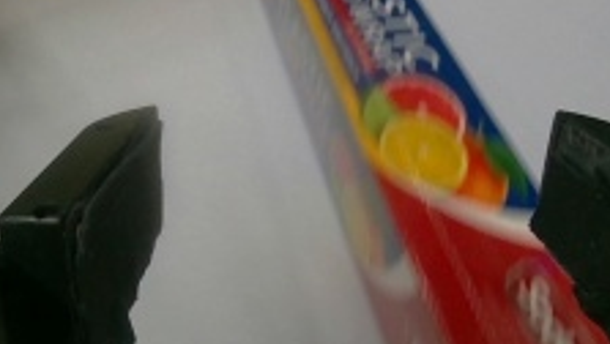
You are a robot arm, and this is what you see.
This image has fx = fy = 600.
- Which is at a greater distance from the camera, the point at x=296, y=285 or the point at x=589, y=34? Reply in plain English.
- That's the point at x=589, y=34.
- So how far away from us is the point at x=50, y=25 in this picture? Use meters. Roughly is fine. Reply in plain English.
- It's 0.31 m away.
- i need the depth for the point at x=28, y=9
Use meters. Roughly is fine. Reply in plain English.
- About 0.32 m.
- which one is more distant the point at x=515, y=222 or the point at x=225, y=88
Reply in plain English.
- I think the point at x=225, y=88.
- How far is it from the point at x=225, y=88 over to the point at x=389, y=165? Use meters. Roughly is fine. Reply in plain English.
- Best guess: 0.12 m.
- how far is the point at x=515, y=222 from the point at x=50, y=25 in real life
Use meters. Roughly is fine. Reply in plain English.
- 0.25 m
- Let me know whether the point at x=389, y=165 is farther from the camera than 0.1 m.
- Yes
